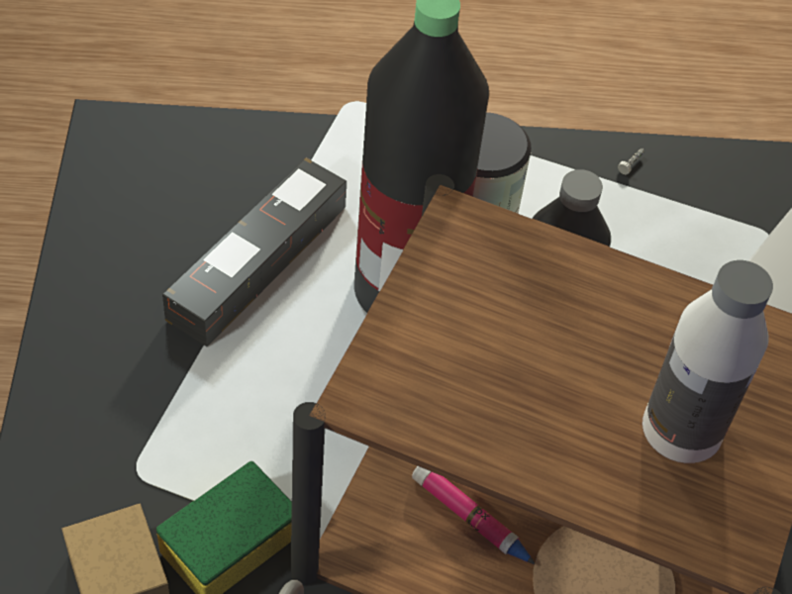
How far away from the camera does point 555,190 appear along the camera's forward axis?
1266 mm

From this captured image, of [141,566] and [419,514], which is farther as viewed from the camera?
[419,514]

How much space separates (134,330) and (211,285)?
0.249 feet

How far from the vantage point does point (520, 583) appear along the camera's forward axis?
1019 mm

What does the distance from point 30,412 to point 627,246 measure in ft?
1.726

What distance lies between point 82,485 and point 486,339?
1.157ft

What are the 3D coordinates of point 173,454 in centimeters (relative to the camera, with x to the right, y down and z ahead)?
(-17.0, 12.1, 107.4)

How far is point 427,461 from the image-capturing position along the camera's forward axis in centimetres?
83.8

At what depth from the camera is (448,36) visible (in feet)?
3.110

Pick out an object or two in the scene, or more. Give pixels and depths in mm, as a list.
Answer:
- box [254,251]: 1153 mm
- bottle [710,364]: 771 mm

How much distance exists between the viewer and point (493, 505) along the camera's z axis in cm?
105.7

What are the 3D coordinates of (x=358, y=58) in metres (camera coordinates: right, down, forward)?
(-0.067, -0.431, 2.535)

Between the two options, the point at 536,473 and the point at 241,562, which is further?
the point at 241,562

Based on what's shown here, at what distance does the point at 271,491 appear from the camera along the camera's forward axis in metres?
1.019

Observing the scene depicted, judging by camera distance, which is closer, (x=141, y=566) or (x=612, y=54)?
(x=141, y=566)

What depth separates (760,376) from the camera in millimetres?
893

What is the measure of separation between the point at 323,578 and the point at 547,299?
271 mm

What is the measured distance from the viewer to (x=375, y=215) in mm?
1068
